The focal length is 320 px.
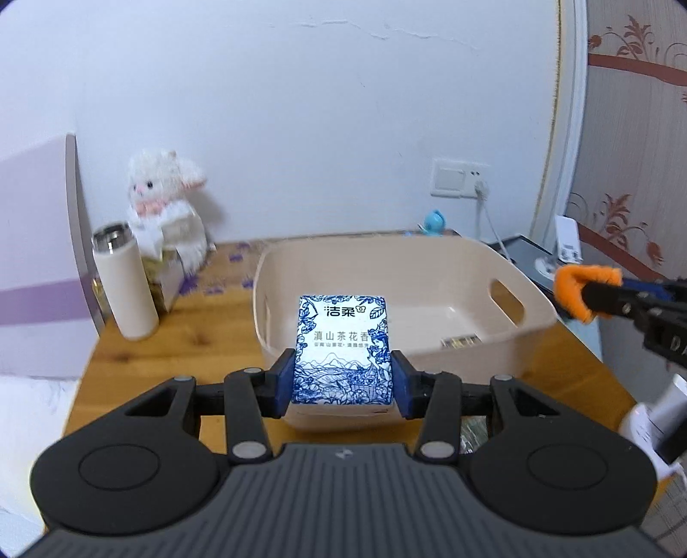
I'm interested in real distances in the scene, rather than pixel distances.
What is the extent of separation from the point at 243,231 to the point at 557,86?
938 mm

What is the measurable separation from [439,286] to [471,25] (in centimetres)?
61.6

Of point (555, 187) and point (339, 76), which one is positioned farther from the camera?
point (555, 187)

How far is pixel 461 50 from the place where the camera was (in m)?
0.55

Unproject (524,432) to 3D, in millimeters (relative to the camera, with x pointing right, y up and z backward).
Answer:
(42, -35, -60)

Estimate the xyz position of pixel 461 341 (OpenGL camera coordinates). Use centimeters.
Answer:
(16.0, -8.2, -41.4)

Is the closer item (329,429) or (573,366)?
(329,429)

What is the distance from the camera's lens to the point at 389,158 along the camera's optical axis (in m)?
0.66

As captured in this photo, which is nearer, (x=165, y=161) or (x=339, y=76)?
(x=165, y=161)

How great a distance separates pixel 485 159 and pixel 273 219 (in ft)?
1.77

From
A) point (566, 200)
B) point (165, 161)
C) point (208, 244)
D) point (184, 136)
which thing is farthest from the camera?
point (566, 200)

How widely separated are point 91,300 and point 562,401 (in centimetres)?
84.9

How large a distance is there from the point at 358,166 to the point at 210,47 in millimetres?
397

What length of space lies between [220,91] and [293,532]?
2.110ft

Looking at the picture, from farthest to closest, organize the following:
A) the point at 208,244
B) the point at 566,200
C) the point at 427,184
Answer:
the point at 566,200 > the point at 427,184 > the point at 208,244

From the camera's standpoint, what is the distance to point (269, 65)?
49.2 centimetres

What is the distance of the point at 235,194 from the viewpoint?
2.005 feet

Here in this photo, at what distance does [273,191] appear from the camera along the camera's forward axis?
63.1 cm

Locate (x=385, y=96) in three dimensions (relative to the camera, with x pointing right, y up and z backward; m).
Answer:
(0.086, 0.379, -0.581)

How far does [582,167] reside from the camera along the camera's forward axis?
691mm

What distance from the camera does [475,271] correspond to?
429 millimetres

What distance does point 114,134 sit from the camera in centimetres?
46.4

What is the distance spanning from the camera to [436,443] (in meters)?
0.06
